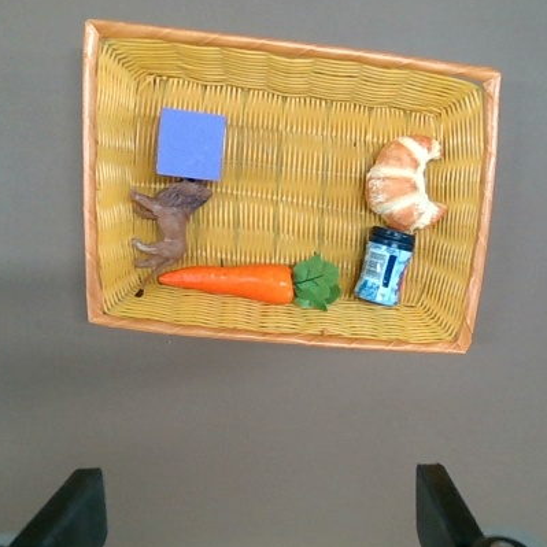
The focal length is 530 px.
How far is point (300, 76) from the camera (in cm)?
51.9
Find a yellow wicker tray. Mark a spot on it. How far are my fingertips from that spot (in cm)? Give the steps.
Where the fingertips would meet: at (263, 473), depth ≈ 16.4 cm
Yellow wicker tray: at (311, 110), depth ≈ 55.9 cm
Ahead = object depth − fingertip depth = 55.9 − 16.4 = 39.5 cm
Right of the fingertips ≈ 2.5 cm
Down from the fingertips ≈ -23.9 cm
Total distance = √(ahead² + right² + down²) = √(39.5² + 2.5² + (-23.9)²) = 46.2 cm
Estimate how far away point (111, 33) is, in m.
0.473
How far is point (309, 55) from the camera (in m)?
0.489
